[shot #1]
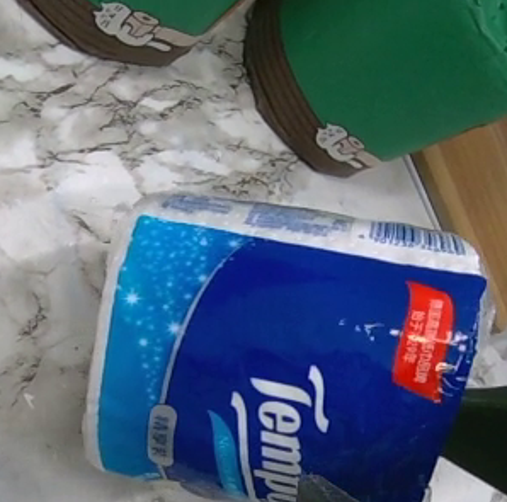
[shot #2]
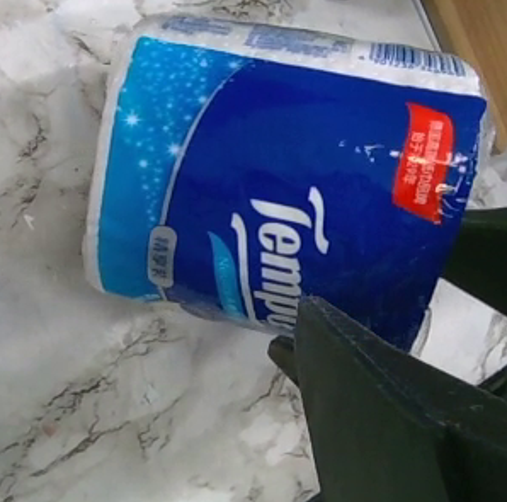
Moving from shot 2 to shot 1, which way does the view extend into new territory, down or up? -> up
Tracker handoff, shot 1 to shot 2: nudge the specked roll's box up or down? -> up
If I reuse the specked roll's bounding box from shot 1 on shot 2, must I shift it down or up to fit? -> up
